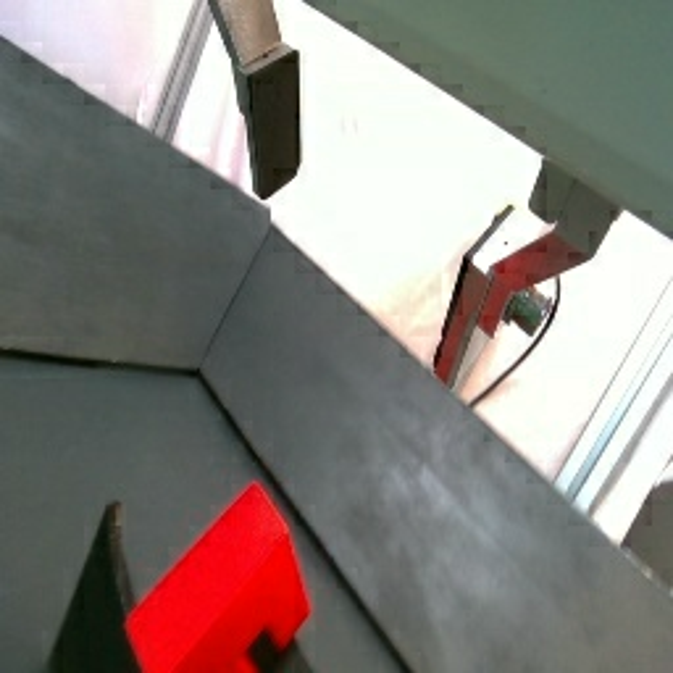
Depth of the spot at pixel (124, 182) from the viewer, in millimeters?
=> 434 millimeters
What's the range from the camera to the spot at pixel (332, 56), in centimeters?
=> 73.0 centimeters
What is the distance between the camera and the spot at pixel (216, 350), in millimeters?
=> 508 millimeters
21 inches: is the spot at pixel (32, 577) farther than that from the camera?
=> no
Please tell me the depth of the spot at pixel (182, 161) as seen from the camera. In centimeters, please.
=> 50.1 centimeters
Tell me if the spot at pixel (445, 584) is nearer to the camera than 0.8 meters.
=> yes
